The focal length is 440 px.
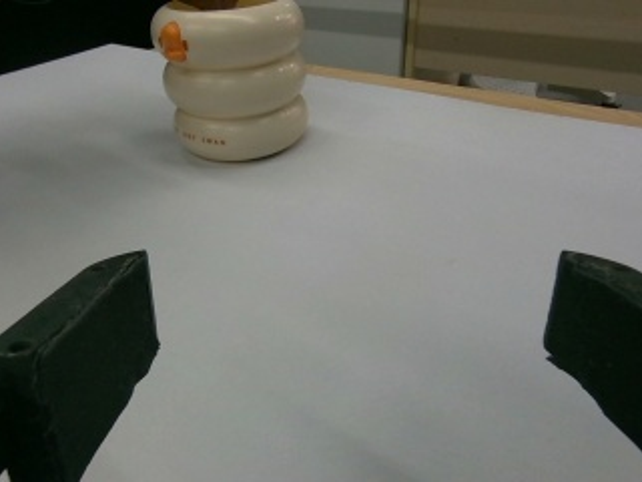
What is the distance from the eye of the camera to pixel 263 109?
29.5 centimetres

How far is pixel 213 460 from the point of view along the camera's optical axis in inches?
5.74

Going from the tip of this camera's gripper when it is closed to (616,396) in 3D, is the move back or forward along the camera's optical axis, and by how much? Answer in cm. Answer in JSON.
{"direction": "back", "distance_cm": 3.2}

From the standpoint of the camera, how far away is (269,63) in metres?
0.283

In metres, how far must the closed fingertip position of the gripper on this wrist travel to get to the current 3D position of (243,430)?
0.081

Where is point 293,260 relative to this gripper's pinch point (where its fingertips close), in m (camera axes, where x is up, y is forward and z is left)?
(-0.004, 0.114, 0.020)

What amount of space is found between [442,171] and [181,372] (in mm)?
208

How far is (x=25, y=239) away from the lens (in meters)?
0.250

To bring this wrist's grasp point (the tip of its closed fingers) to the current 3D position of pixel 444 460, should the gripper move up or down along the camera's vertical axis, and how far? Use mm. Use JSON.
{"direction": "down", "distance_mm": 66}

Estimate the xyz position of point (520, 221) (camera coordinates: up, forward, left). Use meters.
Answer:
(0.011, 0.246, -0.111)

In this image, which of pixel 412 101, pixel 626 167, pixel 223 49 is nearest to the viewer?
pixel 223 49

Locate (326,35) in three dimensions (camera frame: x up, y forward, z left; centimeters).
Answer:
(73.7, 155.6, -1.7)

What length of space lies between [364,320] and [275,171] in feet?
0.483

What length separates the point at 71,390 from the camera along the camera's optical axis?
6.1 centimetres

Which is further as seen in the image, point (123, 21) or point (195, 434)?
point (123, 21)

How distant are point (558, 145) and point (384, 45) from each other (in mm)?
1278

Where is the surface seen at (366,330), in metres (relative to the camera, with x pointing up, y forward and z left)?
(-0.038, 0.188, -0.019)

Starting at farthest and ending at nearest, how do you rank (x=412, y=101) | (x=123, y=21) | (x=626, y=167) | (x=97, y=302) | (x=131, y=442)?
(x=123, y=21), (x=412, y=101), (x=626, y=167), (x=131, y=442), (x=97, y=302)

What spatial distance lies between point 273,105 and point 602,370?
0.259 meters

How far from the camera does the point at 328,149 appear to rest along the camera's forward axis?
0.329 m

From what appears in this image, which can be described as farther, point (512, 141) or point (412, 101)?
point (412, 101)

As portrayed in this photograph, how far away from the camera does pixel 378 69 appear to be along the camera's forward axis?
151.4cm

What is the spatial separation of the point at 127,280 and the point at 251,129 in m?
0.239

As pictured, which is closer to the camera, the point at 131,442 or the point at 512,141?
the point at 131,442

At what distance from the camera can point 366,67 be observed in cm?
153.5

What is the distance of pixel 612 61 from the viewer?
118.3 centimetres

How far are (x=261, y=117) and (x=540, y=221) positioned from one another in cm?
18.8
